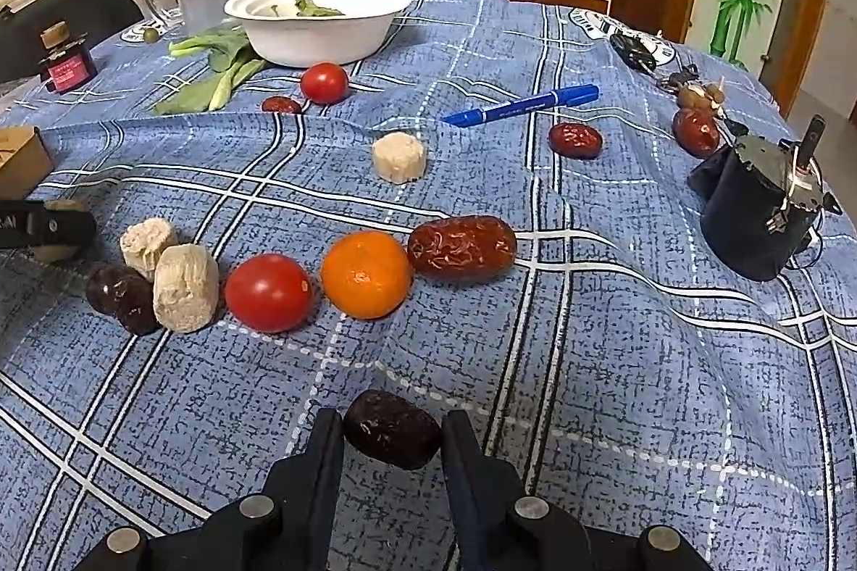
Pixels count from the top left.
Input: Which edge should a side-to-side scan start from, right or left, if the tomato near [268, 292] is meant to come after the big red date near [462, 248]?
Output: Right.
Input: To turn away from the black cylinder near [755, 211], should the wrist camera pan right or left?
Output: Left.
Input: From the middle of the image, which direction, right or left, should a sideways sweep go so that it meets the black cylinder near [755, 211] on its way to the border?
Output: Right.
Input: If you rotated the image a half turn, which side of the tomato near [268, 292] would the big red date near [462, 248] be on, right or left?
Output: Left.
